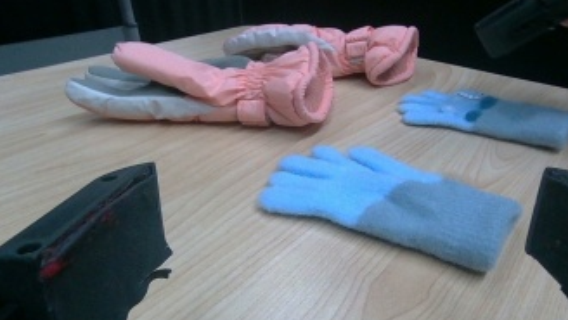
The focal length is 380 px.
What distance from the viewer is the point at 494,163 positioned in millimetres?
243

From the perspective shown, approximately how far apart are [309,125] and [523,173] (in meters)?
0.156

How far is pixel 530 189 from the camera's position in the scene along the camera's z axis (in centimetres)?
21.7

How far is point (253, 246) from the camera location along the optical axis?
0.604 ft

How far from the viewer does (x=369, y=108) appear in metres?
0.328

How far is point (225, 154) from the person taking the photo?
26.4cm

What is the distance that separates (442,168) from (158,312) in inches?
7.31

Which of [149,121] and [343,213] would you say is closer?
[343,213]

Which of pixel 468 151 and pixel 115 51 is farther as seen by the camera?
pixel 115 51

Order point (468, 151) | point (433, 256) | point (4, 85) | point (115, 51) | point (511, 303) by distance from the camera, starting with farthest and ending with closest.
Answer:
1. point (4, 85)
2. point (115, 51)
3. point (468, 151)
4. point (433, 256)
5. point (511, 303)

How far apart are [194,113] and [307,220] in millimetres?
142

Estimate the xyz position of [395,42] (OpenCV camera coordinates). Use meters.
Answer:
(0.110, -0.115, 0.361)

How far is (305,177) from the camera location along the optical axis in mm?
226

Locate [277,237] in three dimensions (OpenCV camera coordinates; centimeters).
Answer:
(-0.3, 3.9, 18.9)

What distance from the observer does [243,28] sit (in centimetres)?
63.4

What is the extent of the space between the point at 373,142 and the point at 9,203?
231 mm

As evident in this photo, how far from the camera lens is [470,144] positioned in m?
0.266

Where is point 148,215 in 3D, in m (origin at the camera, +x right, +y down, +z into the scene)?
(-0.031, 0.013, 0.088)

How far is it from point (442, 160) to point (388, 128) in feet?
0.180

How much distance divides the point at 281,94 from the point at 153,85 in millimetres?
110

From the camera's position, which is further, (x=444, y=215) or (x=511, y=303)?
(x=444, y=215)

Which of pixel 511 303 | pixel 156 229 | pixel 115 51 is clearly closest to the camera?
pixel 156 229

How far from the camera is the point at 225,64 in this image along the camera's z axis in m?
0.324
